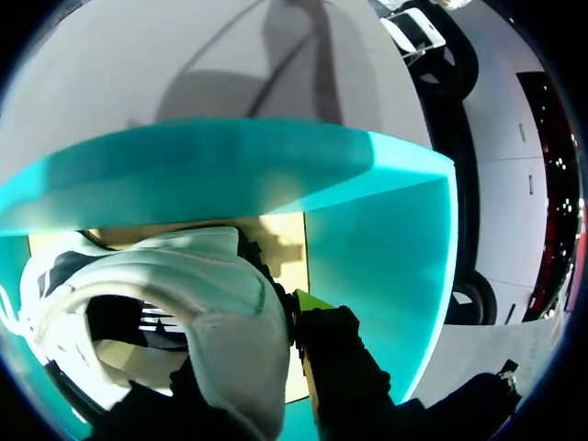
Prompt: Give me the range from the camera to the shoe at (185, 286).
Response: 7.0 centimetres

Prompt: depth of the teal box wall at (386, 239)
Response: 8.7 centimetres

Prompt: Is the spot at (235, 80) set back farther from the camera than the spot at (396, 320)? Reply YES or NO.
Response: YES

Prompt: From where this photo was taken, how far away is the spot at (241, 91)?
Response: 16.0 centimetres

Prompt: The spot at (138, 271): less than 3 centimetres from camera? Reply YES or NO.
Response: NO

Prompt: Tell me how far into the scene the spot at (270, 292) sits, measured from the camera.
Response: 8.9 centimetres

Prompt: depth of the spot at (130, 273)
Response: 6.9 centimetres

